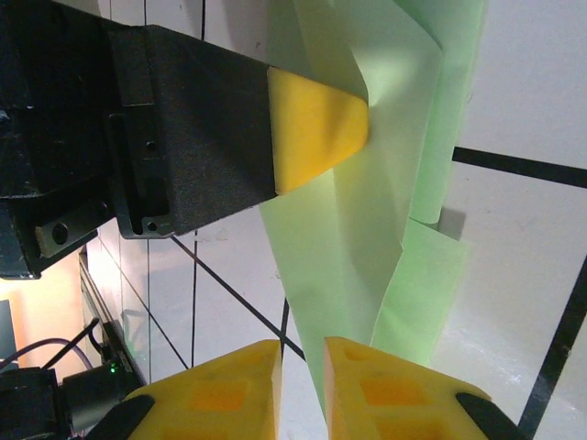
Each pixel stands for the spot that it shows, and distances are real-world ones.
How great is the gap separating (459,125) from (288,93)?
0.047 metres

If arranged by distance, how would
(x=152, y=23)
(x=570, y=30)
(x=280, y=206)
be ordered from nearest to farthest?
1. (x=570, y=30)
2. (x=280, y=206)
3. (x=152, y=23)

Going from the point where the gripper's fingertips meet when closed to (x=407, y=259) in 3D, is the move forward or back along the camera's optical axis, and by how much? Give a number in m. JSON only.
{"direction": "forward", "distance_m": 0.023}

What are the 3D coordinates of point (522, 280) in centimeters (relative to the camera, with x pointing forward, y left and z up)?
(9.0, -5.8, -1.4)

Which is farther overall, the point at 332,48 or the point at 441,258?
the point at 332,48

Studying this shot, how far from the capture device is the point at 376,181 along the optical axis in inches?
4.81

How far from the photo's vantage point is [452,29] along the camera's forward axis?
0.316ft

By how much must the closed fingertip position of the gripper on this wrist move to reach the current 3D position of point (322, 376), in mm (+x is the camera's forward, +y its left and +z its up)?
(65, -11, -32)

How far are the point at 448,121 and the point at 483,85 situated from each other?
12 mm

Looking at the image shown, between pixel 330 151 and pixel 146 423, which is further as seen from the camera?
pixel 330 151

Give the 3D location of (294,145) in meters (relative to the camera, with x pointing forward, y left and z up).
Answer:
(0.101, 0.000, 0.022)

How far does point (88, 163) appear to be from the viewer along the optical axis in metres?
0.098

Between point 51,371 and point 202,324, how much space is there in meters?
0.276

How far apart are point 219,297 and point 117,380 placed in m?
0.289

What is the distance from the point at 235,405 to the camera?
0.063 metres

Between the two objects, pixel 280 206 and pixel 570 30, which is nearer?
pixel 570 30

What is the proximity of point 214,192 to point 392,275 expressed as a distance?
66 millimetres

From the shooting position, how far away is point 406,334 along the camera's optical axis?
12.0 centimetres

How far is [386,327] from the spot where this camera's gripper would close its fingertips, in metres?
0.045

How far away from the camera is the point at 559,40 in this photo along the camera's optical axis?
0.259 feet

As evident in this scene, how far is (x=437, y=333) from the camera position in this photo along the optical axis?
111 millimetres

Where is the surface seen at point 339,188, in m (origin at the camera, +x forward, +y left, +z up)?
(0.136, -0.017, 0.013)

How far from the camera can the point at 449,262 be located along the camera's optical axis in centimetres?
10.5

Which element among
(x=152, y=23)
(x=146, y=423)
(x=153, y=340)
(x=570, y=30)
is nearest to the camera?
(x=146, y=423)

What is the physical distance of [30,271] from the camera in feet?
0.297

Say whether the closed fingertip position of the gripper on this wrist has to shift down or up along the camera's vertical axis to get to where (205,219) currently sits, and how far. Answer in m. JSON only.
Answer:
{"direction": "up", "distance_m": 0.035}

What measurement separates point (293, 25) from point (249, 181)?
0.083 metres
